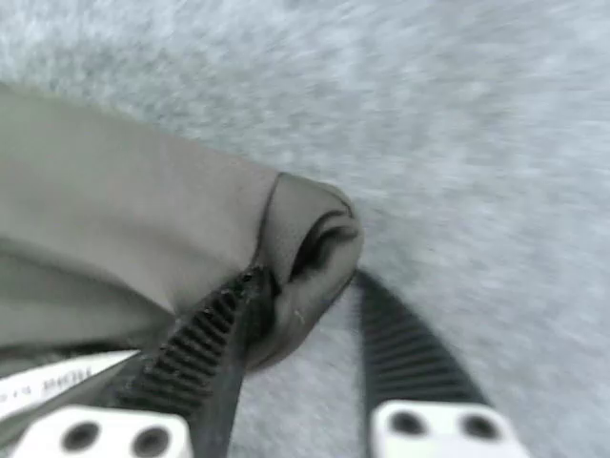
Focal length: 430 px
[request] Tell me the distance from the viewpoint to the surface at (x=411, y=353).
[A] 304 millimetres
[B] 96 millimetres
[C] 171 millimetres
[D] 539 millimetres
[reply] B
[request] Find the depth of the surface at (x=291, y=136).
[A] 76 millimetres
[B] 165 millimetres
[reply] B
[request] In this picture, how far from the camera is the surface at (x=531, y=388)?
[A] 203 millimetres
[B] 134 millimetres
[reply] A
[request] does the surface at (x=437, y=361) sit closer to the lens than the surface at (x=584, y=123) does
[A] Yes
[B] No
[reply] A
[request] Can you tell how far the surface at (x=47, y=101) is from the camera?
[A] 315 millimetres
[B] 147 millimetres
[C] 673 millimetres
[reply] B
